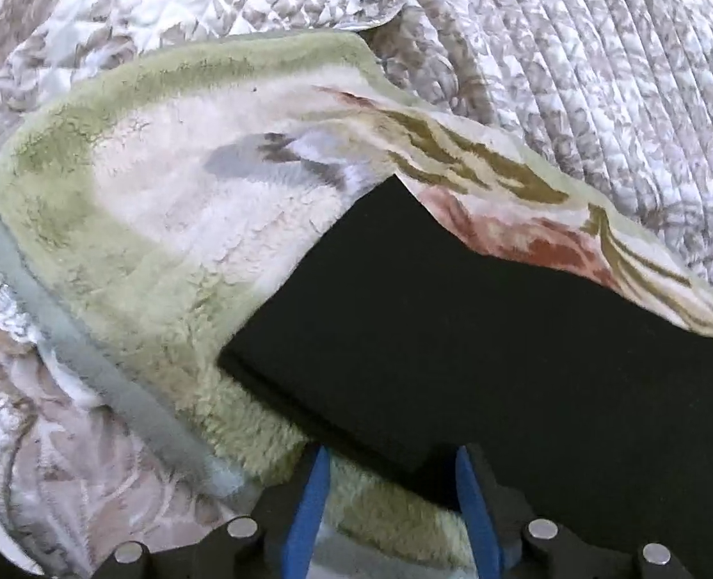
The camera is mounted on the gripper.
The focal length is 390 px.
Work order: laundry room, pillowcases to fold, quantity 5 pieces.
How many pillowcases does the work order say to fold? 5 pieces
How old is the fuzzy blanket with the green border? The photo can't show how old the blanket is.
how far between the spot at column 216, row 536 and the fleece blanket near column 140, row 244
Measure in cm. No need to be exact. About 12 centimeters
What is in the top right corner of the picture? A quilted, patterned bed cover
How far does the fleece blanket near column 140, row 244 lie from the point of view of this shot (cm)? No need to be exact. About 14 centimeters
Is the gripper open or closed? The gripper is open, with a gap between its two fingers.
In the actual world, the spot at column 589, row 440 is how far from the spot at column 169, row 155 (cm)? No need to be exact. About 25 centimeters
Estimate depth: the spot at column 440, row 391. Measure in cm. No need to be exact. About 13 centimeters
